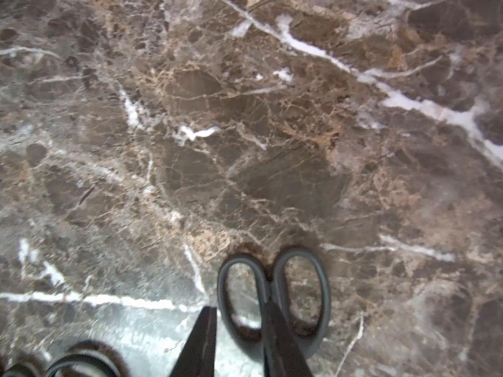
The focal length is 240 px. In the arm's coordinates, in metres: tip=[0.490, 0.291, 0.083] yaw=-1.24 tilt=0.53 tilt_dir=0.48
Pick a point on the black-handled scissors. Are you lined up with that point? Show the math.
Black-handled scissors: pixel (271, 287)
Spot straight below the gripper: (245, 271)
Error right in the image ≈ 0.018 m
Error up in the image ≈ -0.006 m
Image right, in the arm's axes = (cos(yaw), sin(yaw)) = (cos(-1.24), sin(-1.24)) = (0.325, -0.946)
Image up, in the arm's axes = (-sin(yaw), cos(yaw)) = (0.946, 0.325)
Move = error right × image right + error up × image up = 0.018 × (0.325, -0.946) + (-0.006) × (0.946, 0.325) = (0.000, -0.019) m
Goal = tip + move = (0.490, 0.291) + (0.000, -0.019) = (0.490, 0.272) m
Length of the move = √(0.000² + (-0.019)²) = 0.019 m
Lined up (within 0.02 m)? 0.019 < 0.02, so yes
